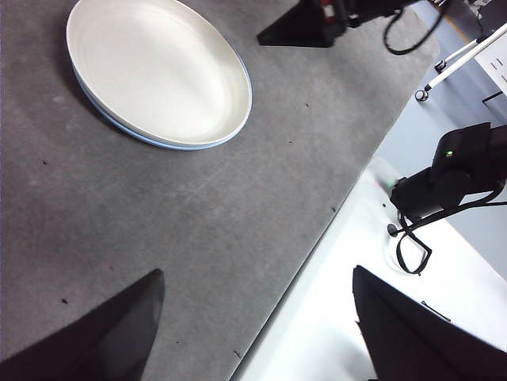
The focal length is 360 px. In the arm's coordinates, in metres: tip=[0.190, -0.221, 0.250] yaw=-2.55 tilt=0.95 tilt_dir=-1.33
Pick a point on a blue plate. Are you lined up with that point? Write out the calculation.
Blue plate: pixel (139, 137)
Spot straight below the gripper: (143, 348)
Gap right in the image: about -0.038 m
Gap up in the image: about 0.192 m
Image right, in the arm's axes = (cos(yaw), sin(yaw)) = (cos(-2.55), sin(-2.55)) = (-0.830, -0.558)
Image up, in the arm's axes = (-sin(yaw), cos(yaw)) = (0.558, -0.830)
Move = gap right * image right + gap up * image up = -0.038 * (-0.830, -0.558) + 0.192 * (0.558, -0.830) = (0.139, -0.138) m
New position = tip + move = (0.190, -0.221) + (0.139, -0.138) = (0.329, -0.359) m
Length of the move = sqrt(0.139^2 + (-0.138)^2) = 0.196 m
Lined up (within 0.02 m)? 0.196 >= 0.02, so no
